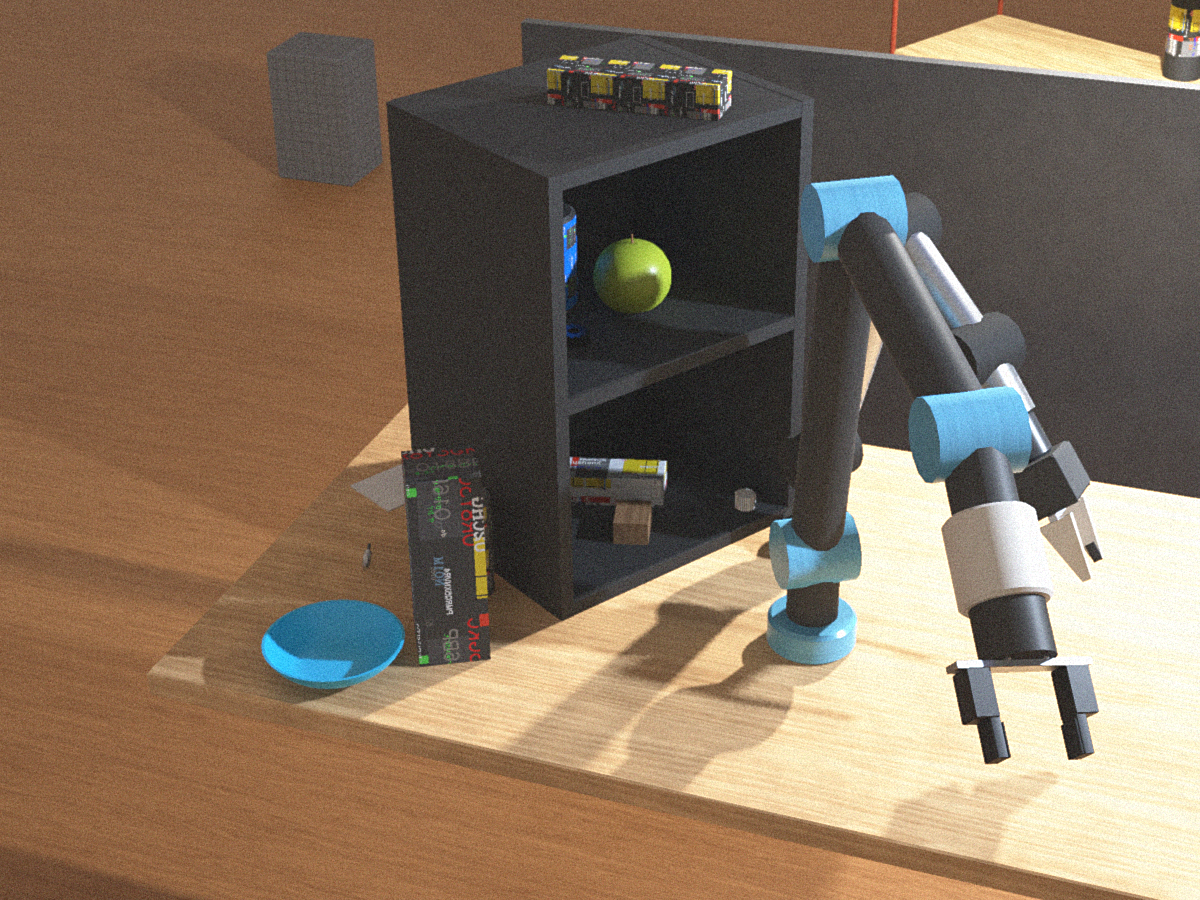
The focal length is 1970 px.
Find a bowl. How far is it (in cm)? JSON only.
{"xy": [333, 643], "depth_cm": 203.5}
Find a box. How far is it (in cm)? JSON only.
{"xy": [639, 87], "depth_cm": 196.2}
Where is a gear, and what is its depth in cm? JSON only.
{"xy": [577, 336], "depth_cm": 205.1}
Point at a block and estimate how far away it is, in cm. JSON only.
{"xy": [632, 522], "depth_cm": 215.9}
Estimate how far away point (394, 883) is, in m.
2.72
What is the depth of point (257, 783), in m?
2.91
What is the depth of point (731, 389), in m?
2.25
